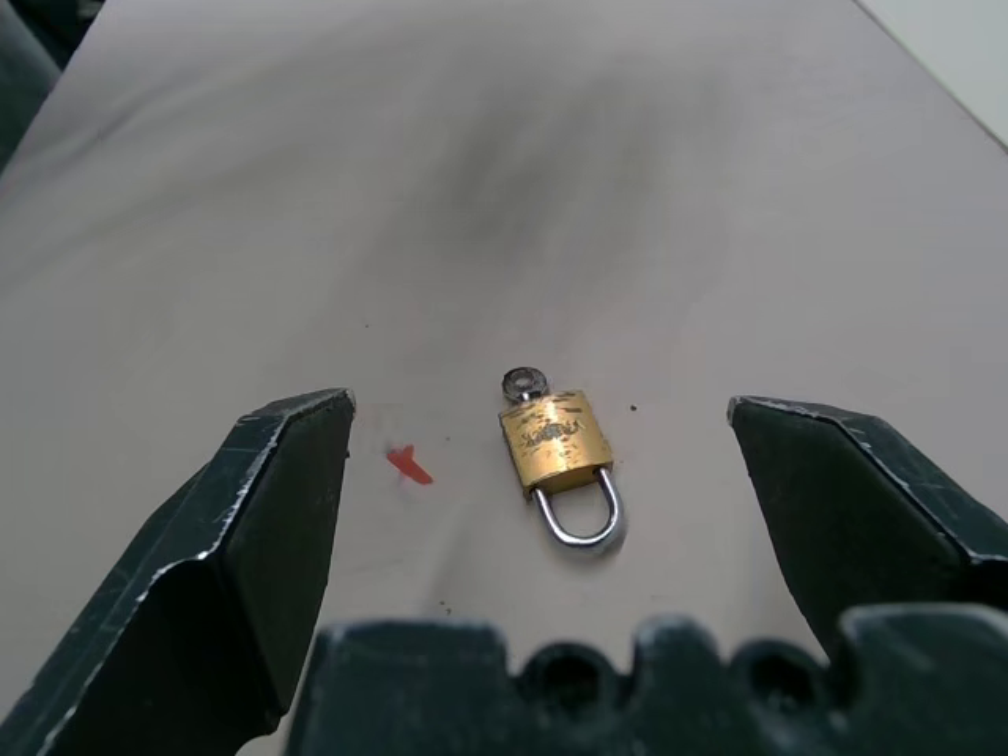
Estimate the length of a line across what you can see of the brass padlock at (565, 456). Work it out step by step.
Physical size ≈ 2.3 cm
Edge pixels: (518, 472), (607, 442)
Size in the image = √((607 − 518)² + (472 − 442)²) = 94 px
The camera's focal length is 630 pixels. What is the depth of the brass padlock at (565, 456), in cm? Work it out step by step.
Distance from the camera = focal length × physical size / size in the image = 630 × 2.3 / 94 = 15.4 cm
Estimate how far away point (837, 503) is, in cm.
7.5
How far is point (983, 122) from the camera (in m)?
0.23
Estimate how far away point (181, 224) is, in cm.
21.8
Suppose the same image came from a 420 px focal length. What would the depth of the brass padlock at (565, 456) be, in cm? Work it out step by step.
Distance from the camera = focal length × physical size / size in the image = 420 × 2.3 / 94 = 10.3 cm
